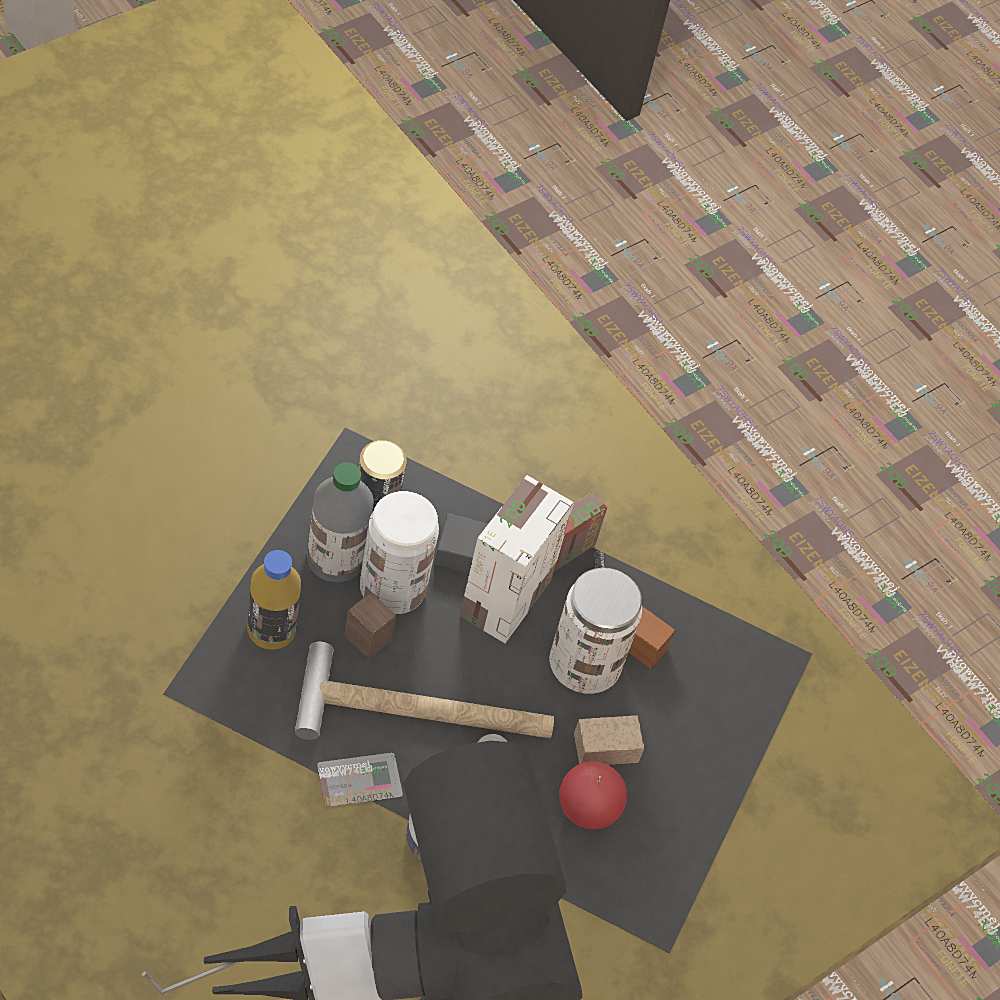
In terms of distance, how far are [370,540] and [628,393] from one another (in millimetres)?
473

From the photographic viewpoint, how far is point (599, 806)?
7.751ft

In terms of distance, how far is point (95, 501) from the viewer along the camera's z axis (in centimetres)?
256.2

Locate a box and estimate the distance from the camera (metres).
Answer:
(609,740), 2.435 metres

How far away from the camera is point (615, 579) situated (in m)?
2.419

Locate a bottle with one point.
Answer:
[339,525]

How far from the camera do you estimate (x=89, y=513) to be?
255.2 centimetres

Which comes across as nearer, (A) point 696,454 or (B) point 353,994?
(B) point 353,994

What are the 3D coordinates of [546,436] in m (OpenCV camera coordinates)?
(0.057, -0.078, 2.700)

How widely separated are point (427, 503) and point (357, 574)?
0.532 ft

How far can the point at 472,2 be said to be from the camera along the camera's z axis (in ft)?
13.629

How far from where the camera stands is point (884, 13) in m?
4.289

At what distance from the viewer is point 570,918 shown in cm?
235.2

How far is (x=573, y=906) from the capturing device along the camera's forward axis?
2.360m

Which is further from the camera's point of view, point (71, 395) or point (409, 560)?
point (71, 395)

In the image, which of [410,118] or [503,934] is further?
[410,118]

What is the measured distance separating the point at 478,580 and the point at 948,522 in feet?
4.568

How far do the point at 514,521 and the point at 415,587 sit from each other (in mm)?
149

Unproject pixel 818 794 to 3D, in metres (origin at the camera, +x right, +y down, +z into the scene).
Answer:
(0.357, 0.330, 2.475)
